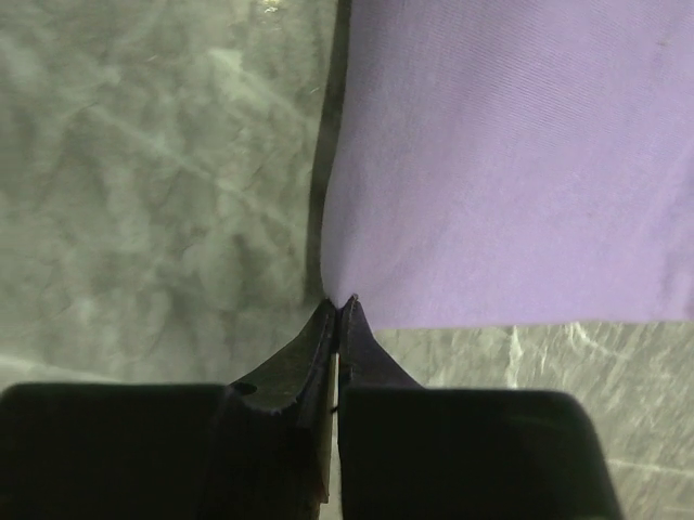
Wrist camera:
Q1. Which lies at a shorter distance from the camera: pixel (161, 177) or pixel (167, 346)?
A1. Pixel (161, 177).

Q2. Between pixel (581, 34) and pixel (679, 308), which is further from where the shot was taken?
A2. Pixel (679, 308).

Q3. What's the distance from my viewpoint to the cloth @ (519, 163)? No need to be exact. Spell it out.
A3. Six inches.

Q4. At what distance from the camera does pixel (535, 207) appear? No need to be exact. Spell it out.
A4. Six inches.

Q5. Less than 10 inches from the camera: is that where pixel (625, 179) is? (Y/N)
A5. Y.

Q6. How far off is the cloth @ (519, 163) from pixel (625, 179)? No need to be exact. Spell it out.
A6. Two inches.

